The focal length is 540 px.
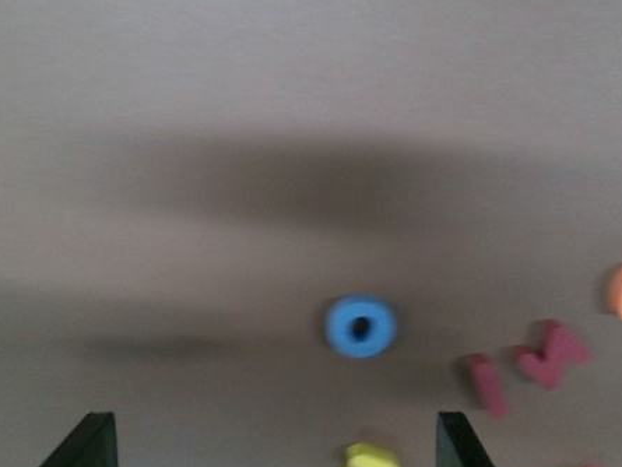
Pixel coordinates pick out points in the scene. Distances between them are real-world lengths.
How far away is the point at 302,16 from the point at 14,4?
0.099m

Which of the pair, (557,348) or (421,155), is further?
(557,348)

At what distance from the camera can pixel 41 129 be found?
194mm

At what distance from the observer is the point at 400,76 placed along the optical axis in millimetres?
195

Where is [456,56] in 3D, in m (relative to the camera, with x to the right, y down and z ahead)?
(0.053, -0.064, 0.194)

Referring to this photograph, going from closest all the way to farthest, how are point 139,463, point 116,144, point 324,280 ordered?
point 116,144 → point 324,280 → point 139,463

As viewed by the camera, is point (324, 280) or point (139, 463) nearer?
point (324, 280)

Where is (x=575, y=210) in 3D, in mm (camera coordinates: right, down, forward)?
(105, -9, 214)

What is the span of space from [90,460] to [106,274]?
0.091 meters

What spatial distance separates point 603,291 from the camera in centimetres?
22.6

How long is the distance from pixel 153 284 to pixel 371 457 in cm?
11.9

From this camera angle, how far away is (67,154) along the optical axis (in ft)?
0.647

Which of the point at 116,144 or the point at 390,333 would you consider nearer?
the point at 116,144

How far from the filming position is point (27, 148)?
19.6 centimetres

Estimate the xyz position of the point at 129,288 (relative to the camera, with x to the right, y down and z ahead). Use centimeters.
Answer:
(-7.2, 2.2, 21.4)

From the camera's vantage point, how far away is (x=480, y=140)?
0.204 meters

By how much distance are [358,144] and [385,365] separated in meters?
0.094

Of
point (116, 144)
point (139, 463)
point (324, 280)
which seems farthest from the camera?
point (139, 463)

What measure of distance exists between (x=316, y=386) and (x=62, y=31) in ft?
0.551

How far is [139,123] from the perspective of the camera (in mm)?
195

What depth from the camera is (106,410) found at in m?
0.229

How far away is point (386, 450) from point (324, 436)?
0.095ft

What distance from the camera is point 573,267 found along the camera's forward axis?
0.727 feet
